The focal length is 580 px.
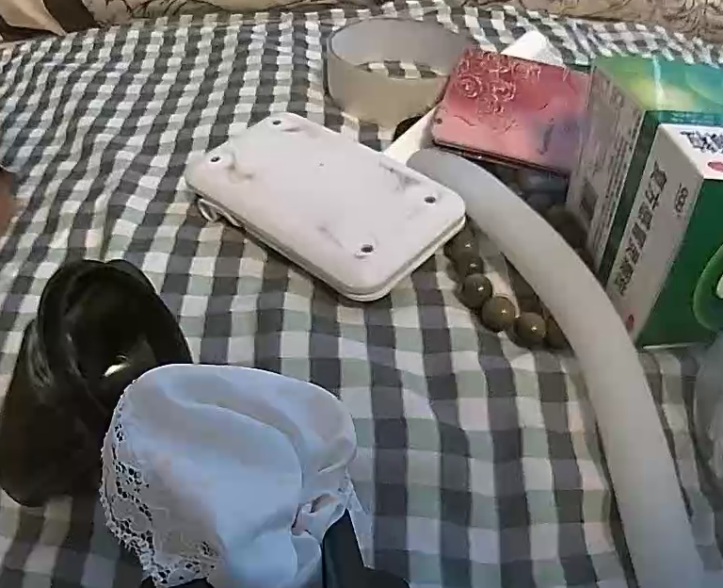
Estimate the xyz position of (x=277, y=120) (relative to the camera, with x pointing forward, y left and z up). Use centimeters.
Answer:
(25.4, 3.6, 8.0)

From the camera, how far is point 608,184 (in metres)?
0.195

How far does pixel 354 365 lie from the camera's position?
0.592 ft

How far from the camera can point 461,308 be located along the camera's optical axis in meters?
0.204

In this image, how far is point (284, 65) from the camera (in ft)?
1.078

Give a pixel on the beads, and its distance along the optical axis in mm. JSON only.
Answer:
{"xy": [495, 304], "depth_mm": 197}

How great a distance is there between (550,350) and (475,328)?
0.088ft

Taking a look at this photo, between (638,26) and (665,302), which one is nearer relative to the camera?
(665,302)

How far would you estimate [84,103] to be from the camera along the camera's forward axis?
0.313m

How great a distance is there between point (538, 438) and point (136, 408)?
4.74 inches

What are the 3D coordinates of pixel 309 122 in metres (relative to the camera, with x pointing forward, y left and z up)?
(0.252, 0.021, 0.077)

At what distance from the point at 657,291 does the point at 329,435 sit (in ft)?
0.407

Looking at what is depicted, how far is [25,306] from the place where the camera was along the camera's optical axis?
0.664 feet

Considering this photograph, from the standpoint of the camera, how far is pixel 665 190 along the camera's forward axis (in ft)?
0.520

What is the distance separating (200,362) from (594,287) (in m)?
0.134

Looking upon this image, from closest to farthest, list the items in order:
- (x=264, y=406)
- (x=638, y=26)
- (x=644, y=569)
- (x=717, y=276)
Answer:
(x=264, y=406) → (x=644, y=569) → (x=717, y=276) → (x=638, y=26)

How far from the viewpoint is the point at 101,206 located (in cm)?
24.3

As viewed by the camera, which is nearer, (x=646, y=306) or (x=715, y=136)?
(x=715, y=136)
